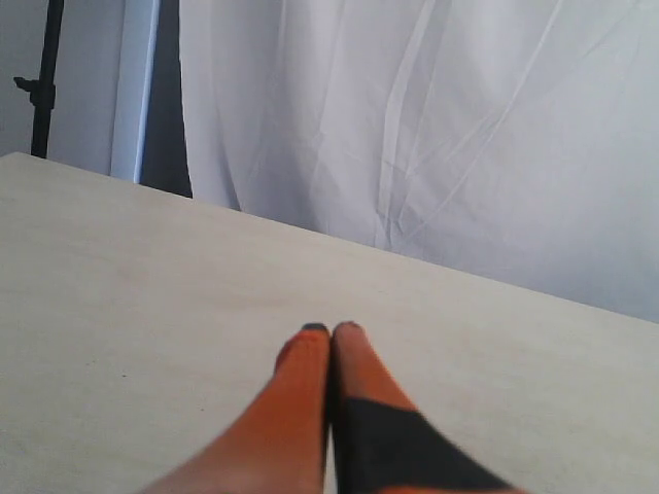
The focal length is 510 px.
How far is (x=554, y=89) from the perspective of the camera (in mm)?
760

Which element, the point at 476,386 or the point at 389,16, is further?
the point at 389,16

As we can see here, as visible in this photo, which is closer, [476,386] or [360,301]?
[476,386]

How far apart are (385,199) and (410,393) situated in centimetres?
45.6

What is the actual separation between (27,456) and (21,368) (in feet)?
0.253

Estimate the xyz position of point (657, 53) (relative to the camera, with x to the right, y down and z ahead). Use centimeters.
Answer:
(46.8, -24.3, 72.5)

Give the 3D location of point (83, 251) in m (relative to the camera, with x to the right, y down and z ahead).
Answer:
(-0.244, 0.027, 0.511)

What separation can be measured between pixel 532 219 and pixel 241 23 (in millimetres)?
561

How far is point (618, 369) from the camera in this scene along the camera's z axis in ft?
1.884

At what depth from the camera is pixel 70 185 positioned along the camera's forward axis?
2.082ft

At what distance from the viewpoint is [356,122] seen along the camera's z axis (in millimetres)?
809

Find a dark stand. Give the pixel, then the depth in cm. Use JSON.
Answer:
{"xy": [41, 82], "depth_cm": 91.8}

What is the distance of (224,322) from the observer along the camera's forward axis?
466 mm

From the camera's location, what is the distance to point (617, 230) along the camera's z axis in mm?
828

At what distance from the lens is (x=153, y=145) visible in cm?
109.3

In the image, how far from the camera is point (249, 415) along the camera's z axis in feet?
0.255

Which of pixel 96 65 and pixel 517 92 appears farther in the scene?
pixel 96 65

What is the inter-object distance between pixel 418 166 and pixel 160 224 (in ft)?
1.395
